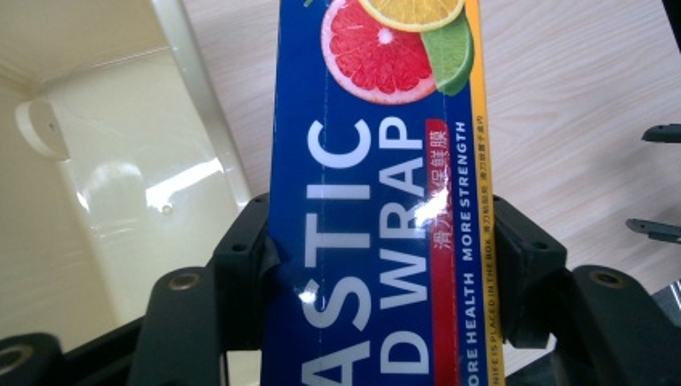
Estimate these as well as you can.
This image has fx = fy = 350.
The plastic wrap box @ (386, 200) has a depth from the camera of 82mm.
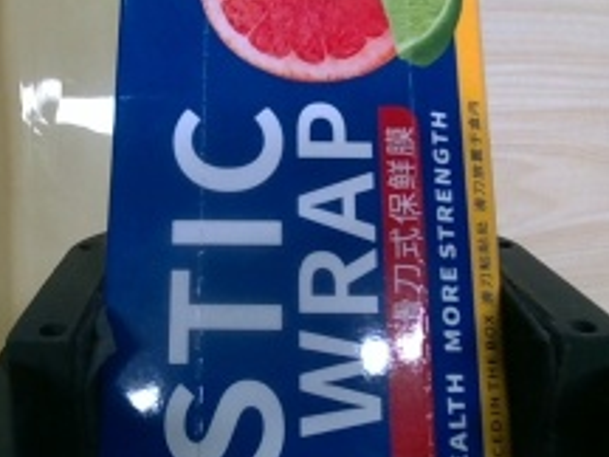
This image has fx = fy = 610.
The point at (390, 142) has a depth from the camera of 88mm.
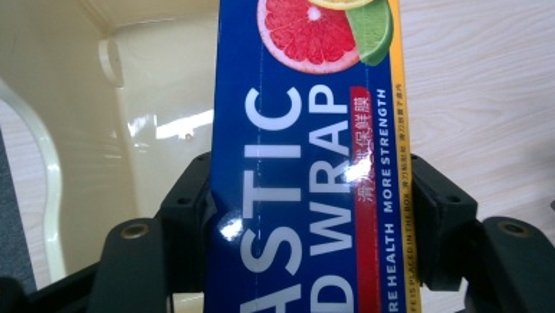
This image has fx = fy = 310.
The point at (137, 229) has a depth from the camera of 70mm.
